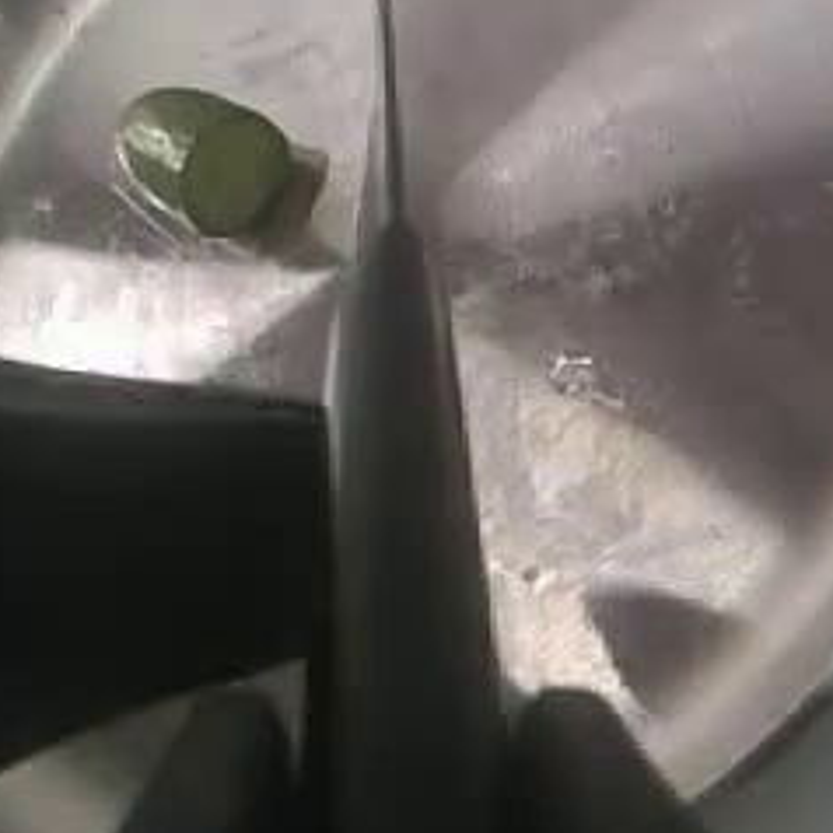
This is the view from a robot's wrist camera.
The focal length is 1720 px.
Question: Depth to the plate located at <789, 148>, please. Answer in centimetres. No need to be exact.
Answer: 29 centimetres

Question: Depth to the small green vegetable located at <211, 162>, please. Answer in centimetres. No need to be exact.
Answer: 34 centimetres

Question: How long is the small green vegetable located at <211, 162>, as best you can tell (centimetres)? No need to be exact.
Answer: 4 centimetres

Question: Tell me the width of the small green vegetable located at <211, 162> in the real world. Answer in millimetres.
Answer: 25 millimetres

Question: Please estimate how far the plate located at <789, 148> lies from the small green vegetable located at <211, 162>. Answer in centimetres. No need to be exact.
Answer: 11 centimetres

